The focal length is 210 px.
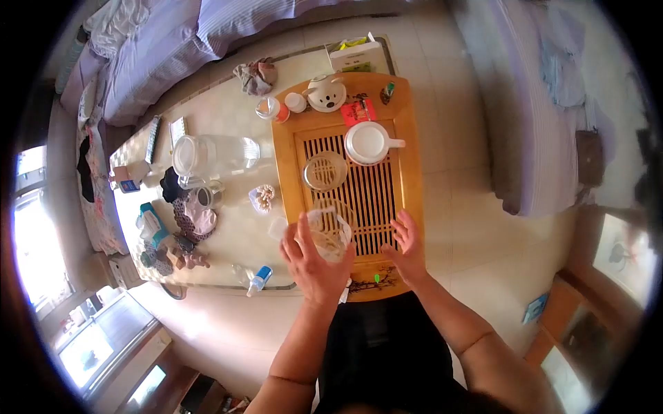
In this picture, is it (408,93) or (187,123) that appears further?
(187,123)

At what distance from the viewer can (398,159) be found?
17.96 inches

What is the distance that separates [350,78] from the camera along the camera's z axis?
1.387 ft

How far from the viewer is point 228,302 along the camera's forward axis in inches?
48.23

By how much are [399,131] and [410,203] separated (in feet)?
0.532

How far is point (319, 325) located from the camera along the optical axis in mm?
295

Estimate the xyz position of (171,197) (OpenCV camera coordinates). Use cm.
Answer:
(-59.5, -1.5, 57.2)

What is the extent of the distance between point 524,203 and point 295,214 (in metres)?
0.838

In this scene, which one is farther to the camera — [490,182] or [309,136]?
[490,182]

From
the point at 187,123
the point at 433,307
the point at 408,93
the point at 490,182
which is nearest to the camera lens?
the point at 433,307

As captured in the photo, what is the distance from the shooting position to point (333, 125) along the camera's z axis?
1.469 feet

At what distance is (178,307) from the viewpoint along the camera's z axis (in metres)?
1.441

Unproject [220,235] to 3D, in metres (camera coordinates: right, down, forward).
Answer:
(-0.391, 0.109, 0.608)

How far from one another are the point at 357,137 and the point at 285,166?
0.191 m

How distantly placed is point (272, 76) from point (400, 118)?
0.347 meters

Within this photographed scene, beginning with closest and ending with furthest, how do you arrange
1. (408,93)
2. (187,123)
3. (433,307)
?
(433,307), (408,93), (187,123)

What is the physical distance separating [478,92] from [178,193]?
1442 millimetres

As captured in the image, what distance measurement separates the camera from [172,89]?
868 mm

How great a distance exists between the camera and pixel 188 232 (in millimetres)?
607

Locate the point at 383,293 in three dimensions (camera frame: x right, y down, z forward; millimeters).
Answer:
(117, 245, 520)

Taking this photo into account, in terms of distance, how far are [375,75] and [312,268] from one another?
0.426 meters

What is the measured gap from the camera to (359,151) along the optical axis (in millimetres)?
373

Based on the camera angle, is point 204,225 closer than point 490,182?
Yes
